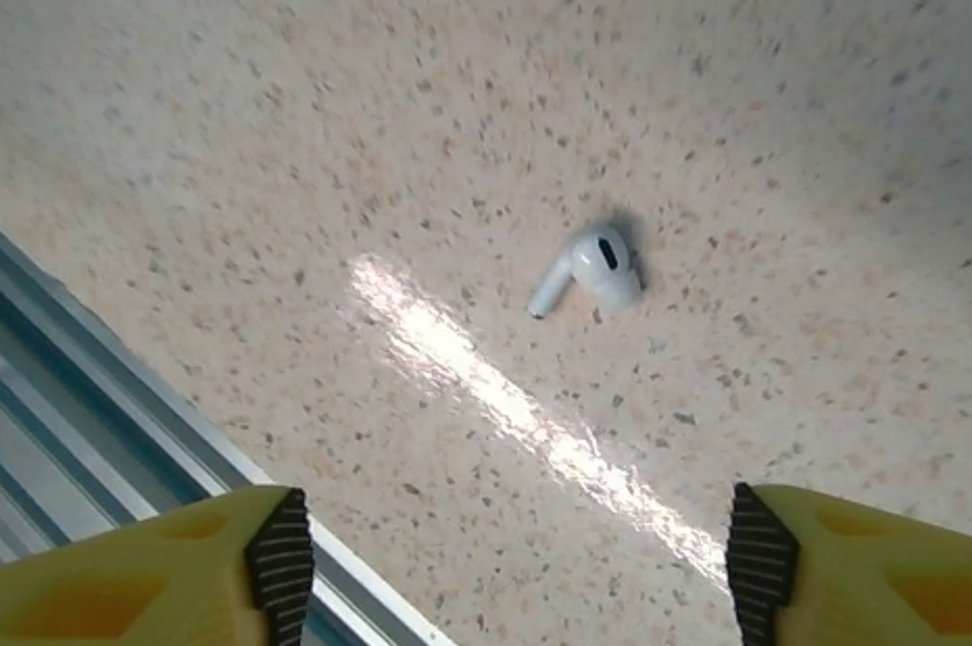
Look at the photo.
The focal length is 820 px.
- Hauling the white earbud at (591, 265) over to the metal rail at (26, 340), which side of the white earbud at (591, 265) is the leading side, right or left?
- left
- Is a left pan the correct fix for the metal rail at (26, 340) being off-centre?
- yes
